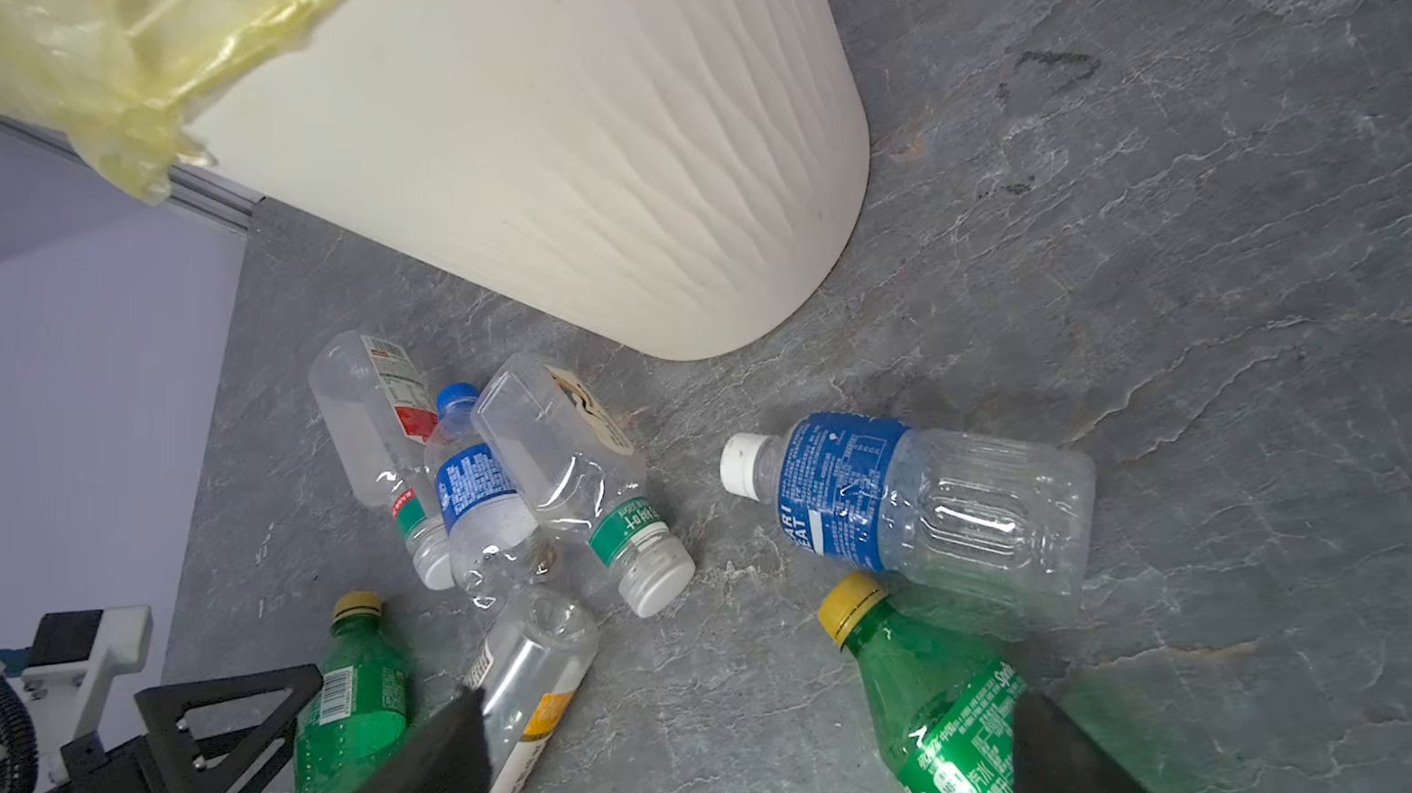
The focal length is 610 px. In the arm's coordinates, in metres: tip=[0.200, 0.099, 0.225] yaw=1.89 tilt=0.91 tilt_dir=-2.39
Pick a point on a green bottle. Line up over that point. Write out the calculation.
Green bottle: pixel (940, 689)
Where the gripper would land: (950, 652)
Offset right in the picture ≈ -0.004 m
Offset up in the picture ≈ -0.012 m
Picture right, in the arm's axes = (cos(yaw), sin(yaw)) = (cos(1.89), sin(1.89)) = (-0.314, 0.949)
Picture up, in the arm's axes = (-sin(yaw), cos(yaw)) = (-0.949, -0.314)
Move = offset right · picture right + offset up · picture up = -0.004 · (-0.314, 0.949) + (-0.012) · (-0.949, -0.314) = (0.013, 0.000) m
Goal = tip + move = (0.200, 0.099) + (0.013, 0.000) = (0.213, 0.099) m
Length of the move = √(0.013² + 0.000²) = 0.013 m
Lined up to begin with (within 0.02 m)? 0.013 < 0.02, so yes
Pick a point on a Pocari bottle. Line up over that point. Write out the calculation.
Pocari bottle: pixel (970, 512)
Where the gripper would land: (950, 652)
Offset right in the picture ≈ 0.015 m
Offset up in the picture ≈ 0.048 m
Picture right, in the arm's axes = (cos(yaw), sin(yaw)) = (cos(1.89), sin(1.89)) = (-0.314, 0.949)
Picture up, in the arm's axes = (-sin(yaw), cos(yaw)) = (-0.949, -0.314)
Move = offset right · picture right + offset up · picture up = 0.015 · (-0.314, 0.949) + 0.048 · (-0.949, -0.314) = (-0.050, -0.001) m
Goal = tip + move = (0.200, 0.099) + (-0.050, -0.001) = (0.150, 0.098) m
Length of the move = √((-0.050)² + (-0.001)²) = 0.050 m
Lined up to begin with (within 0.02 m)? 0.050 ≥ 0.02, so no
